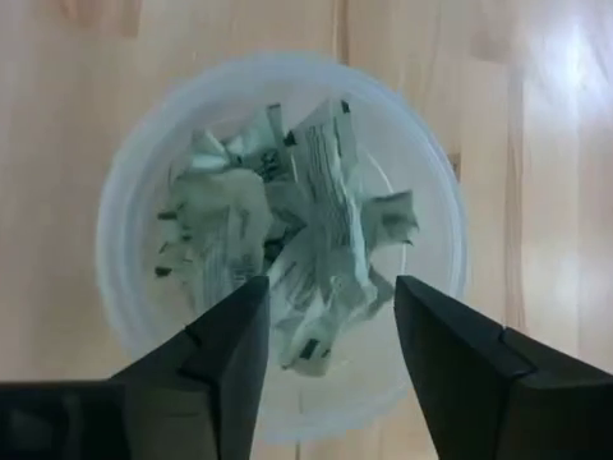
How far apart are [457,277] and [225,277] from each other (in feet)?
0.239

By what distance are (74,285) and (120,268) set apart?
8.2cm

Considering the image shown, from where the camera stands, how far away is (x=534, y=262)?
24.6cm

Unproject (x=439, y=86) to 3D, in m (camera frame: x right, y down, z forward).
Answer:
(0.075, -0.081, 0.234)

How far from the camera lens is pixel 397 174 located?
13.8cm

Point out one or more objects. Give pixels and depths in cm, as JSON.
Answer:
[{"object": "bin", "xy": [180, 339], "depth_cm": 7.2}]

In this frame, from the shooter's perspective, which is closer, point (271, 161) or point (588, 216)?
point (271, 161)

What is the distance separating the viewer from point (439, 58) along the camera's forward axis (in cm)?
23.6

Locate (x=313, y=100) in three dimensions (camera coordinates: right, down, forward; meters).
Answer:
(0.002, -0.040, 0.129)

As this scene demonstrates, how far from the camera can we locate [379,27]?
22.5 cm

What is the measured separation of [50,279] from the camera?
17.0 cm

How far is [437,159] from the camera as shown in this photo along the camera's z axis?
13.1 centimetres

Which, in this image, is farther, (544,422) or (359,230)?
(359,230)

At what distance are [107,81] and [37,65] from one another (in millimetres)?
28

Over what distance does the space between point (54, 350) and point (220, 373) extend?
143mm

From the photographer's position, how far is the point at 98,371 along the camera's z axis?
174 millimetres

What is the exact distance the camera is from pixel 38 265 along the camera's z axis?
0.555 ft

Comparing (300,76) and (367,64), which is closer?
(300,76)
